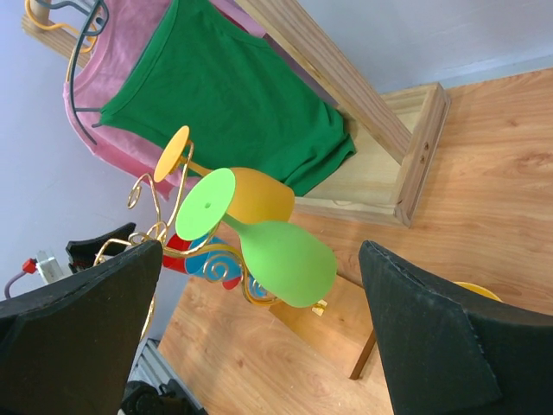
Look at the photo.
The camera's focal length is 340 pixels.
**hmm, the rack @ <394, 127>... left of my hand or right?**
Confirmed: right.

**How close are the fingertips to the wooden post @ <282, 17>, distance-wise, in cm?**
Close to 30.8cm.

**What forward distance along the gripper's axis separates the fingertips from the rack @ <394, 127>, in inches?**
13.0in or so.

